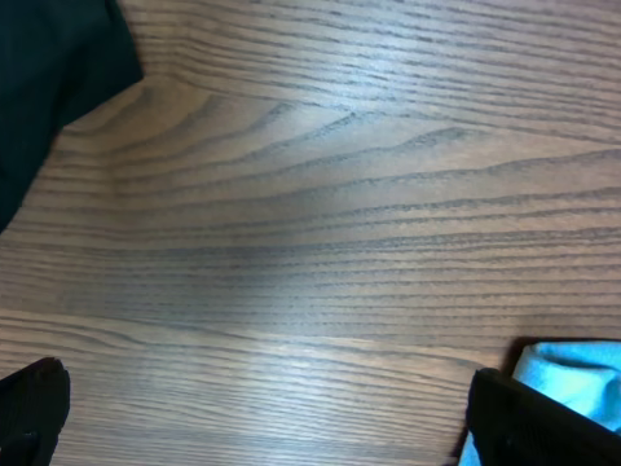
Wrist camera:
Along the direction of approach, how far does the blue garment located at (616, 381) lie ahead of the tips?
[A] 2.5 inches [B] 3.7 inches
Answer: [B]
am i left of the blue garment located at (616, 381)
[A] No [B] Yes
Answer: [B]
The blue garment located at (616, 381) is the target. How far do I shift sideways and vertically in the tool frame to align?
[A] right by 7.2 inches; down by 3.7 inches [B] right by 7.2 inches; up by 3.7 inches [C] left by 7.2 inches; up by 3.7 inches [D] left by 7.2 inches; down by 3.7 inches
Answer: [A]
